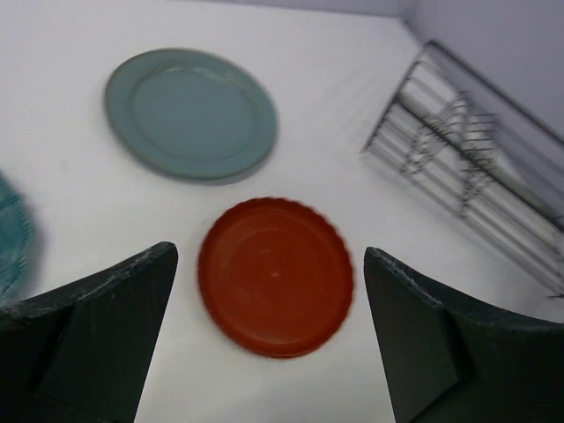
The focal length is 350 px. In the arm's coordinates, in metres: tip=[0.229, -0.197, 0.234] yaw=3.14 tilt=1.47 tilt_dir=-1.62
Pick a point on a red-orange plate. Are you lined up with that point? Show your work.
Red-orange plate: pixel (275, 269)
Going straight down, the gripper lands at: (194, 351)
Offset right in the image ≈ 0.076 m
Offset up in the image ≈ 0.092 m
Image right, in the arm's axes = (cos(yaw), sin(yaw)) = (cos(3.14), sin(3.14)) = (-1.000, 0.002)
Image up, in the arm's axes = (-sin(yaw), cos(yaw)) = (-0.002, -1.000)
Move = offset right * image right + offset up * image up = 0.076 * (-1.000, 0.002) + 0.092 * (-0.002, -1.000) = (-0.076, -0.092) m
New position = tip + move = (0.229, -0.197) + (-0.076, -0.092) = (0.153, -0.289) m
Length of the move = sqrt((-0.076)^2 + (-0.092)^2) = 0.119 m
Lined up (within 0.02 m)? 0.119 >= 0.02, so no
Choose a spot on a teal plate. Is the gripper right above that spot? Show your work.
Teal plate: pixel (190, 114)
Going straight down, the gripper lands at: (194, 351)
Offset right in the image ≈ -0.048 m
Offset up in the image ≈ 0.287 m
Image right, in the arm's axes = (cos(yaw), sin(yaw)) = (cos(3.14), sin(3.14)) = (-1.000, 0.002)
Image up, in the arm's axes = (-sin(yaw), cos(yaw)) = (-0.002, -1.000)
Move = offset right * image right + offset up * image up = -0.048 * (-1.000, 0.002) + 0.287 * (-0.002, -1.000) = (0.047, -0.287) m
New position = tip + move = (0.229, -0.197) + (0.047, -0.287) = (0.276, -0.484) m
Length of the move = sqrt(0.047^2 + (-0.287)^2) = 0.291 m
Lined up (within 0.02 m)? 0.291 >= 0.02, so no
